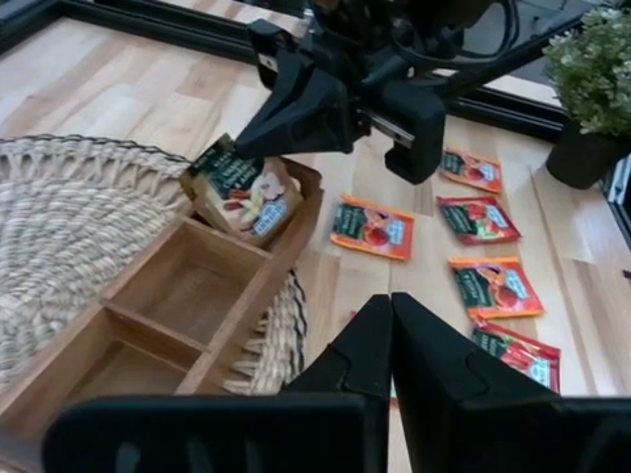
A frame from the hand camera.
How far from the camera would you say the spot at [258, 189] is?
Approx. 30.5 centimetres
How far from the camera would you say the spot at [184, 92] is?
Approx. 50.2 centimetres
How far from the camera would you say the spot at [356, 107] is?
Approx. 28.9 centimetres
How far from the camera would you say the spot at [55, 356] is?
Approx. 22.8 centimetres
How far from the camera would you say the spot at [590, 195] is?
Approx. 50.0 centimetres
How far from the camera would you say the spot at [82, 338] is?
Approx. 24.1 centimetres
